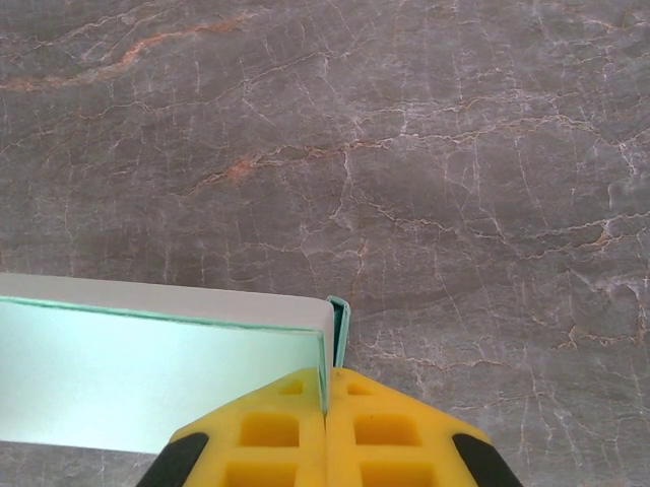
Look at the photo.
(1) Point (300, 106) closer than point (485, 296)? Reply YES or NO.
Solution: NO
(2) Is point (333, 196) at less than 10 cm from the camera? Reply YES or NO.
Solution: NO
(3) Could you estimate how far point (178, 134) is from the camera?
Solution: 24 cm
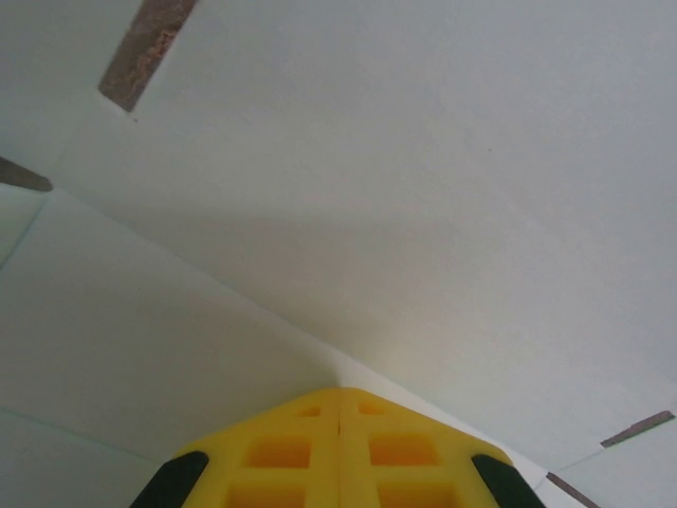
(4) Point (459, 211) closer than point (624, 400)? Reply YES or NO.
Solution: YES
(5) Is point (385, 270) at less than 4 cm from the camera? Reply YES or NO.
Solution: NO
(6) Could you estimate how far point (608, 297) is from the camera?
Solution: 9 cm
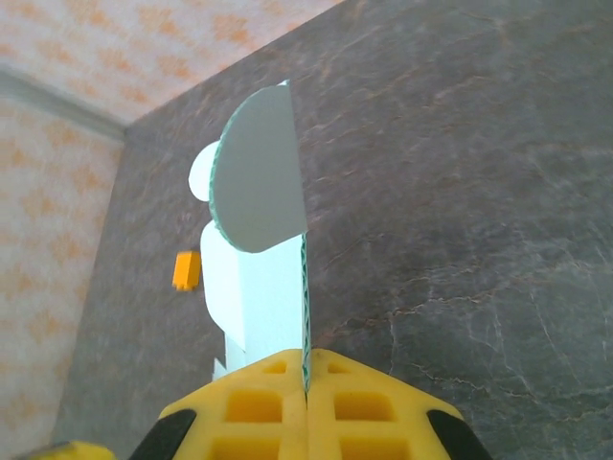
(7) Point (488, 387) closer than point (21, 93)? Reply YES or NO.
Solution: YES
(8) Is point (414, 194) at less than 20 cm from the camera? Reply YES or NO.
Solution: NO
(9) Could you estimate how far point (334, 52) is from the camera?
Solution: 38 cm
